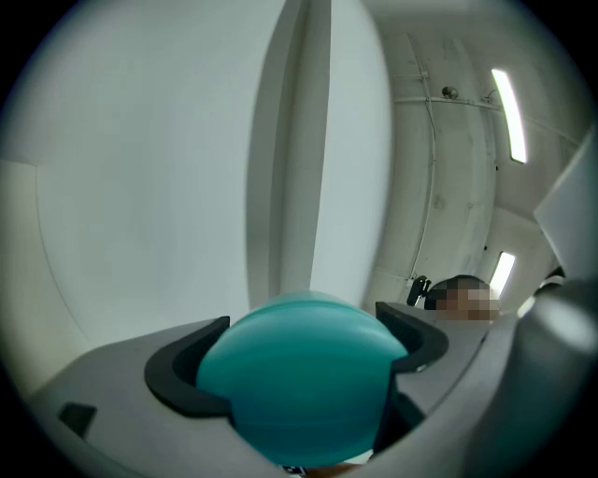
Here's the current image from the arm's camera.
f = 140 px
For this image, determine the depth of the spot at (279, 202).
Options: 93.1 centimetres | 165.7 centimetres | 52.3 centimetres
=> 52.3 centimetres
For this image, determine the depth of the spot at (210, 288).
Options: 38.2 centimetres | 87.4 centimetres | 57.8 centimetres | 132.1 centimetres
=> 38.2 centimetres
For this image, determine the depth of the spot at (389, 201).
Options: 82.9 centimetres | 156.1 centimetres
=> 156.1 centimetres
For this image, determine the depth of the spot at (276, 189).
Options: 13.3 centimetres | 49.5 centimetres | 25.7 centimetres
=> 49.5 centimetres
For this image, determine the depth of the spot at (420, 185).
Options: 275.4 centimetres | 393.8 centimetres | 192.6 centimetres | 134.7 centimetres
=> 134.7 centimetres
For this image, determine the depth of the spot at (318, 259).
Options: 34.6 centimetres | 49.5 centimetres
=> 49.5 centimetres
